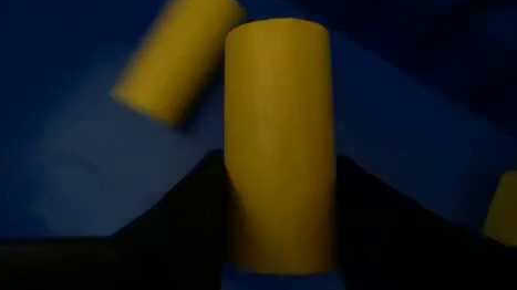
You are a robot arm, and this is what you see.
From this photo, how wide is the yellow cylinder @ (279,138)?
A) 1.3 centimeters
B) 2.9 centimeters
B)
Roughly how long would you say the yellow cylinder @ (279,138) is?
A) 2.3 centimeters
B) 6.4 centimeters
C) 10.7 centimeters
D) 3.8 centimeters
B)
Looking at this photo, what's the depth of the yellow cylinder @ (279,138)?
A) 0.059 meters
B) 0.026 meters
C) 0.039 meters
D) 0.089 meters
D)
